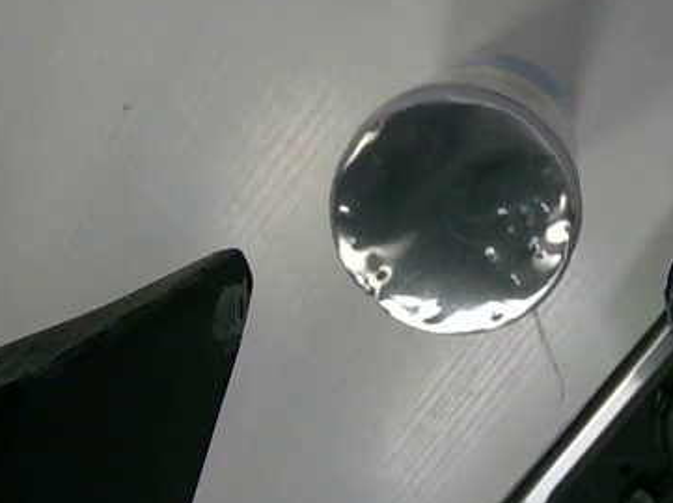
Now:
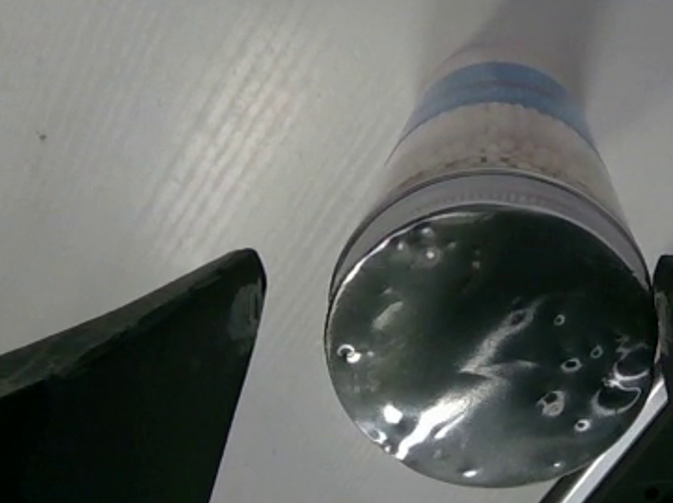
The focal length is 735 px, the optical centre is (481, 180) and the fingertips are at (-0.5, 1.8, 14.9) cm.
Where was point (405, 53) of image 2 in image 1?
[428, 52]
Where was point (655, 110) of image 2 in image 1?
[635, 119]
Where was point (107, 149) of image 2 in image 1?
[176, 120]
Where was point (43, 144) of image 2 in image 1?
[126, 113]
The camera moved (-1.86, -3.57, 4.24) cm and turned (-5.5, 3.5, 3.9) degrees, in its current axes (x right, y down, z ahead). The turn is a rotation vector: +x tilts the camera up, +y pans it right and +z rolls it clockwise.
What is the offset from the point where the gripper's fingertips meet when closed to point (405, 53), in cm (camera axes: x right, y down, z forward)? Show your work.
In image 1: (428, 52)
Lens distortion: small
Without the rotation = (428, 52) rotated by (5.5, -3.5, -3.9) degrees = (370, -18)
Shift in y = -18 - 53 = -71 px
Pixels from centre = -18 - 180 = -198 px
Depth = (focal length * move down - pixels from centre * move ahead) / shift = (735 * (-3.57) - (-198) * 4.24) / (-71) = (-2623.95 - (-839.52)) / (-71) = -1784.43 / (-71) = 25.1 cm
Right of the camera = (x - centre x) * depth / focal length = (405 - 481) * 25.1 / 735 = -2.6 cm
Down from the camera = (y - centre y) * depth / focal length = (53 - 180) * 25.1 / 735 = -4.3 cm
Offset = (right, down, depth) - fingertips = (-2.6, -4.3, 25.1) - (-0.5, 1.8, 14.9) = (-2.1, -6.1, 10.2) cm
If I closed now, would that point be between the fingertips? no
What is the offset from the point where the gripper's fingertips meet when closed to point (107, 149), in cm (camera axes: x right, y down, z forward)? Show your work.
In image 1: (176, 120)
Lens distortion: small
Without the rotation = (176, 120) rotated by (5.5, -3.5, -3.9) degrees = (112, 69)
Shift in y = 69 - 149 = -80 px
Pixels from centre = 69 - 180 = -111 px
Depth = (focal length * move down - pixels from centre * move ahead) / shift = (735 * (-3.57) - (-111) * 4.24) / (-80) = (-2623.95 - (-470.64)) / (-80) = -2153.31 / (-80) = 26.9 cm
Right of the camera = (x - centre x) * depth / focal length = (107 - 481) * 26.9 / 735 = -13.7 cm
Down from the camera = (y - centre y) * depth / focal length = (149 - 180) * 26.9 / 735 = -1.1 cm
Offset = (right, down, depth) - fingertips = (-13.7, -1.1, 26.9) - (-0.5, 1.8, 14.9) = (-13.2, -2.9, 12.0) cm
If I closed now, would that point be between the fingertips? no
